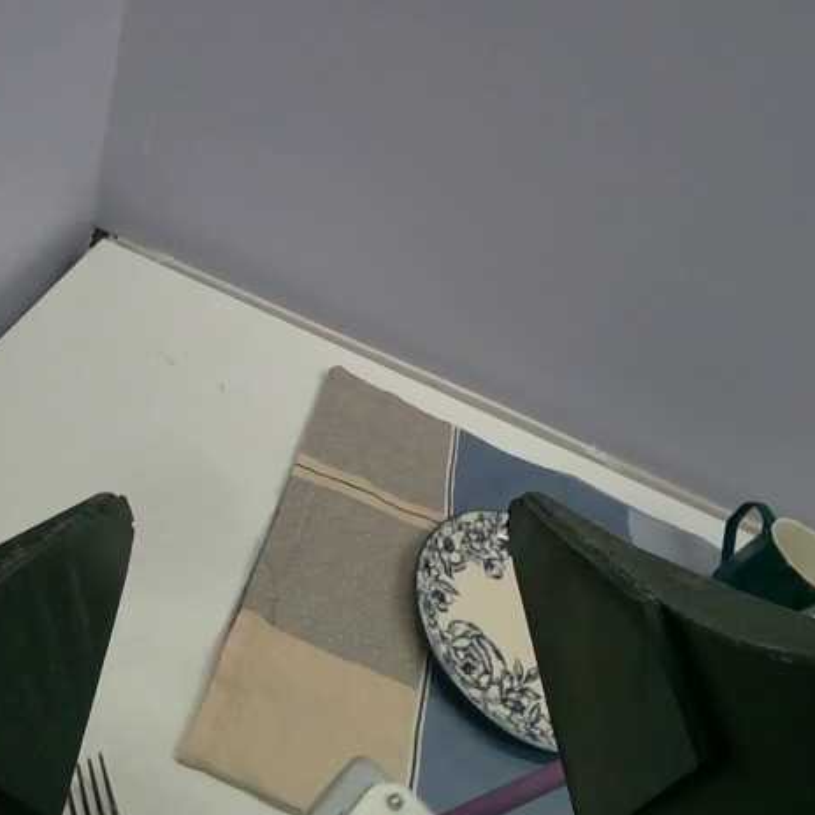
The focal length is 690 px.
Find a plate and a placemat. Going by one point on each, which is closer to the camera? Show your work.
Plate: at (473, 619), depth ≈ 54.7 cm
Placemat: at (325, 680), depth ≈ 46.7 cm
Compare the depths: 46.7 < 54.7
Answer: placemat
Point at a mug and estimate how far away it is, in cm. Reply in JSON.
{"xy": [789, 566], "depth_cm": 59.1}
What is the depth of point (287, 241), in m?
0.702
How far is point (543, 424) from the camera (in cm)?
78.9
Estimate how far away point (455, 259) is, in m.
0.681
